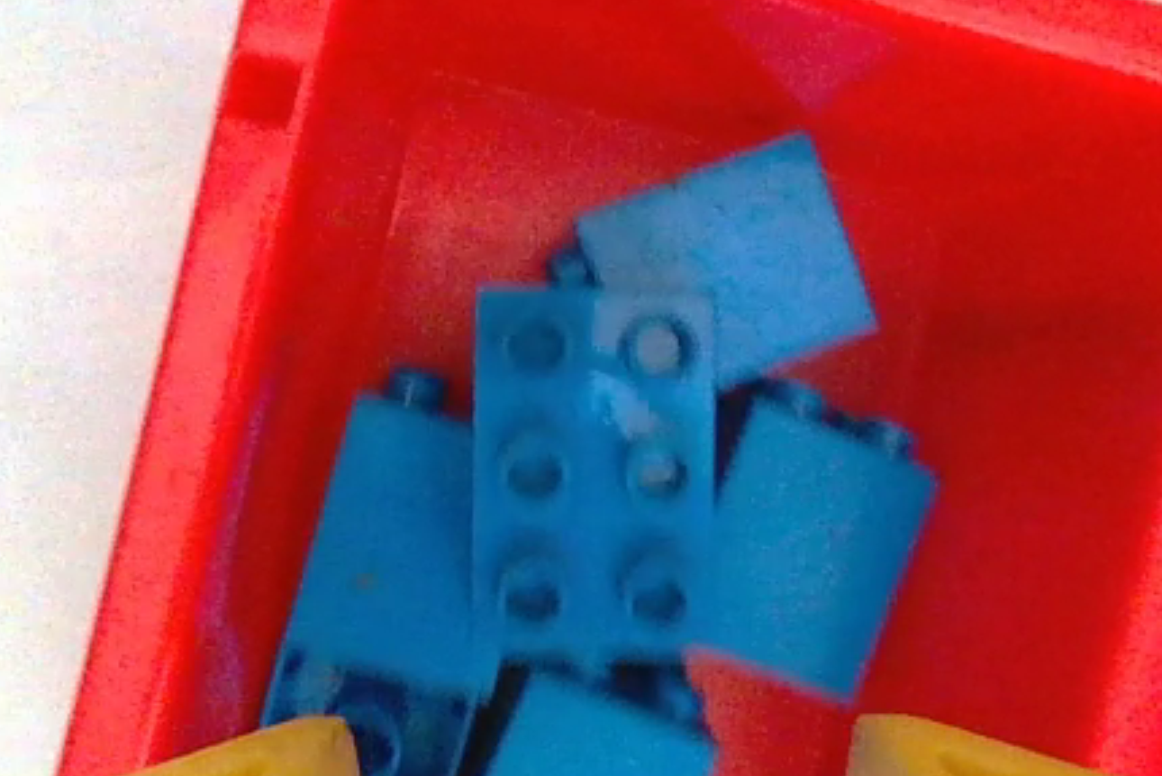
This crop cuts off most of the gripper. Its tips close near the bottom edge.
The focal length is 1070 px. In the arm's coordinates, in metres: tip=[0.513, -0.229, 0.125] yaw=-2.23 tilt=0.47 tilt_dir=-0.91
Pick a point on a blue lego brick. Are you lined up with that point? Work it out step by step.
Blue lego brick: pixel (749, 231)
Going straight down, the gripper lands at: (559, 650)
Gap right in the image: about 0.031 m
Gap up in the image: about 0.057 m
Image right, in the arm's axes = (cos(yaw), sin(yaw)) = (cos(-2.23), sin(-2.23)) = (-0.612, -0.790)
Image up, in the arm's axes = (-sin(yaw), cos(yaw)) = (0.790, -0.612)
Move = gap right * image right + gap up * image up = 0.031 * (-0.612, -0.790) + 0.057 * (0.790, -0.612) = (0.026, -0.059) m
New position = tip + move = (0.513, -0.229) + (0.026, -0.059) = (0.539, -0.288) m
Length of the move = sqrt(0.026^2 + (-0.059)^2) = 0.064 m
Lined up (within 0.02 m)? 0.064 >= 0.02, so no
